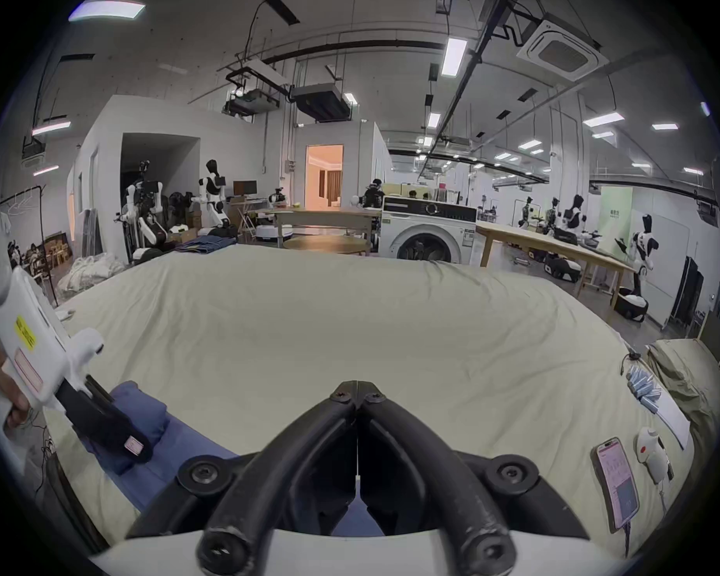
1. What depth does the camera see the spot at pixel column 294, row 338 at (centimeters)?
39.4 cm
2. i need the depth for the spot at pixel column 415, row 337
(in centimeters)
41.9 cm
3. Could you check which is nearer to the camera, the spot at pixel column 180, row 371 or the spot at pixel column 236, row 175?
the spot at pixel column 180, row 371
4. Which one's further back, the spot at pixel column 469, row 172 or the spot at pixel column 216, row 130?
the spot at pixel column 469, row 172
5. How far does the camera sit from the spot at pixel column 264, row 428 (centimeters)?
21.9 cm
